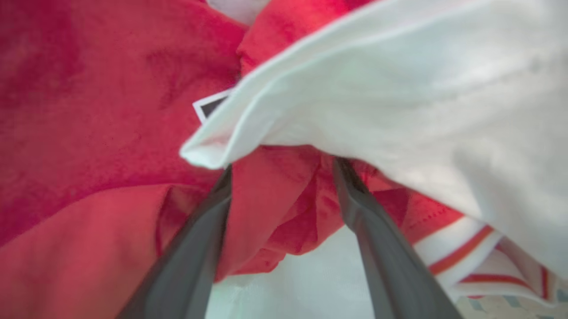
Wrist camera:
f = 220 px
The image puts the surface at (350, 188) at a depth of 3.3 in.
